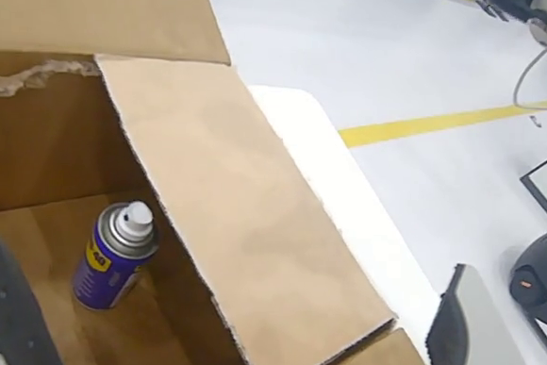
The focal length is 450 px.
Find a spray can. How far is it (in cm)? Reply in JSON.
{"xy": [124, 244], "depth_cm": 29.2}
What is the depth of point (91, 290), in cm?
33.4
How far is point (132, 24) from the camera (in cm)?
30.8
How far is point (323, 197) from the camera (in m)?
0.606
